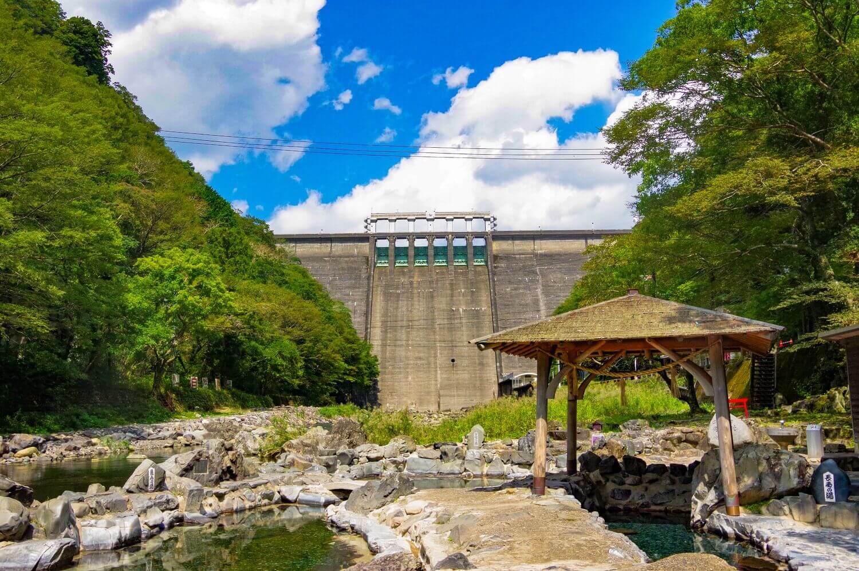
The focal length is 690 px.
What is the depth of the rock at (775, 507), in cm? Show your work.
Opposite edges: (761, 509), (789, 509)
Actual size: about 37.8 cm
Apparent size = 789 - 761 = 28 px
Depth = focal length * actual size / apparent size = 690 * 37.8 / 28 = 931.5 cm
